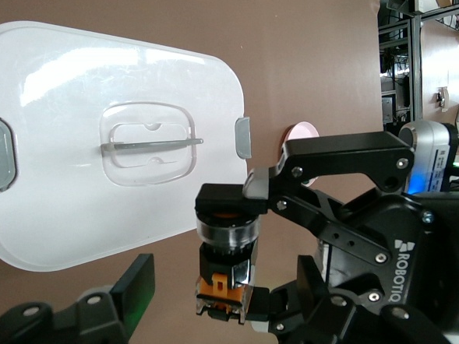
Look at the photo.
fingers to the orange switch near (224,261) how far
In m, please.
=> Something like 0.020 m.
